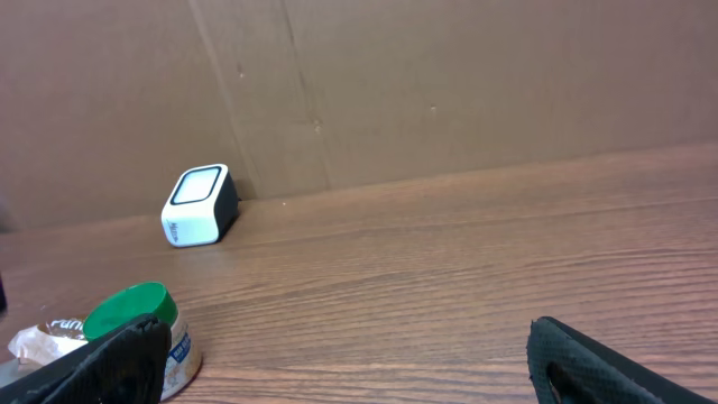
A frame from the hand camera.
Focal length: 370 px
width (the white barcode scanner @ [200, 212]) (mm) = 115
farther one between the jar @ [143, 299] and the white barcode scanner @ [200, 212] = white barcode scanner
